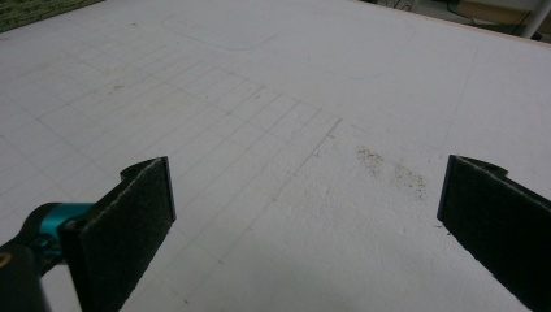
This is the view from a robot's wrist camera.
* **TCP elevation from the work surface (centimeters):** 5.8
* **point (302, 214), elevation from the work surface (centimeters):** 0.0
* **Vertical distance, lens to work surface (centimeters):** 14.4
